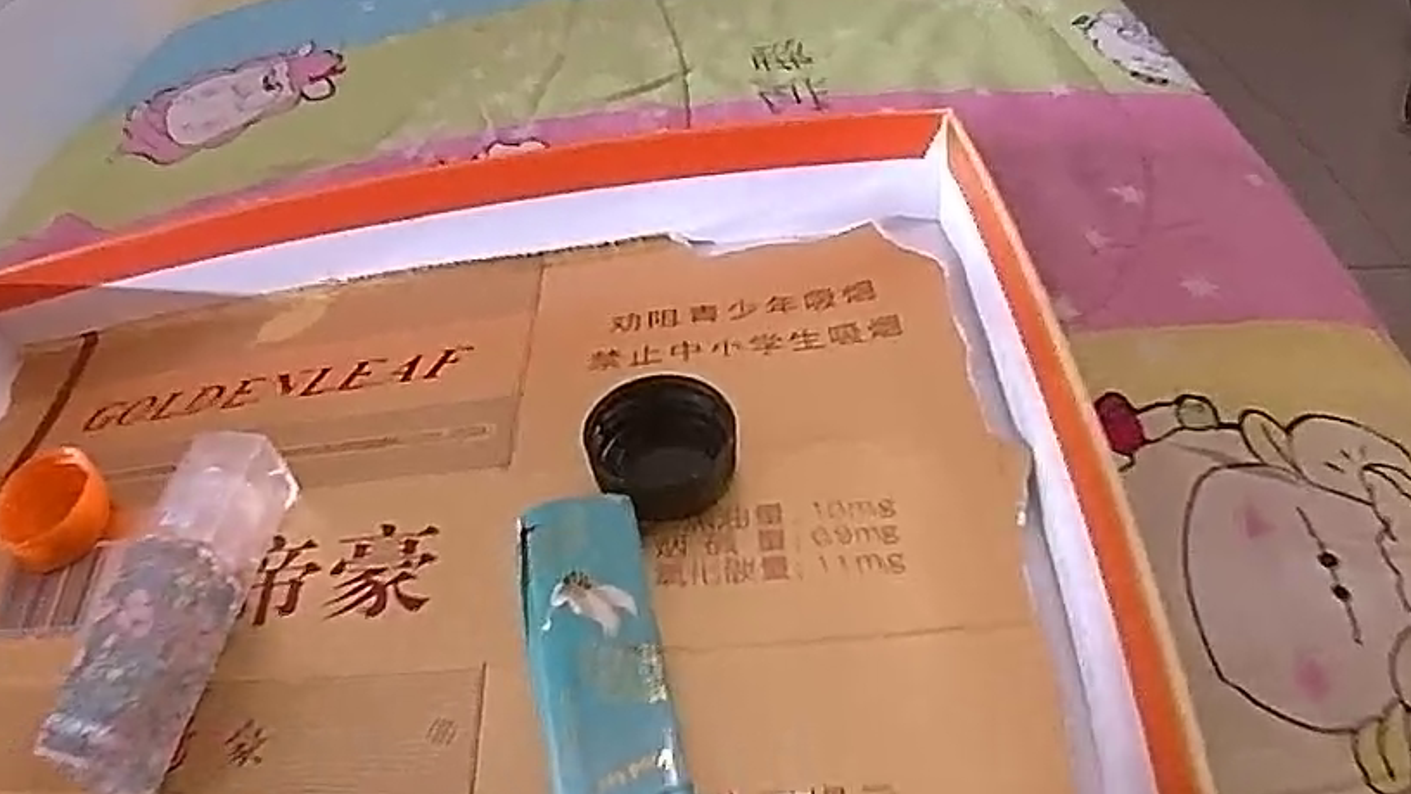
In image terms, which way, left or right, should the gripper shift to go from the black cap at column 661, row 433 over to the orange cap at column 56, row 511? -> left
Would a gripper nudging the orange cap at column 56, row 511 straight to the image's closest side edge push it right or left? -> left
